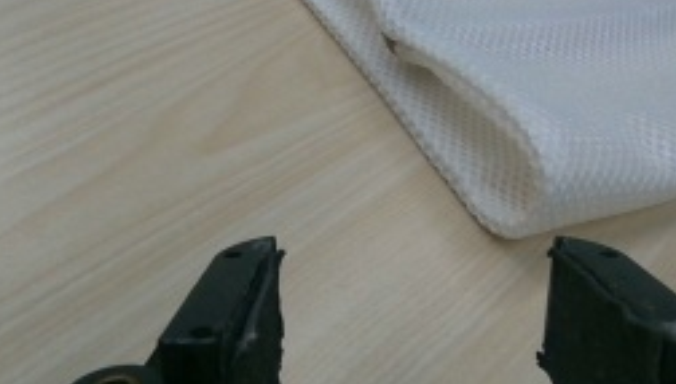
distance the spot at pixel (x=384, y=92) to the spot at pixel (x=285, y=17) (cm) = 6.7
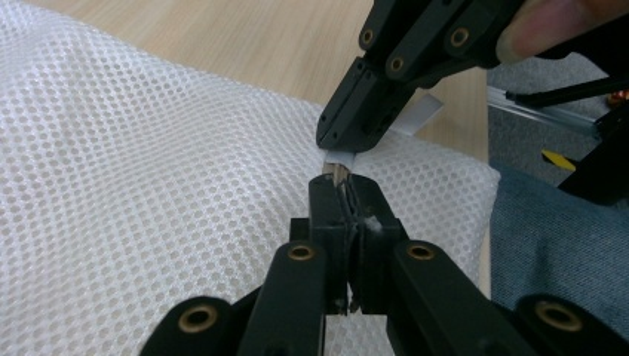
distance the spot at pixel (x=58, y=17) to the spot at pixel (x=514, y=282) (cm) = 29.1
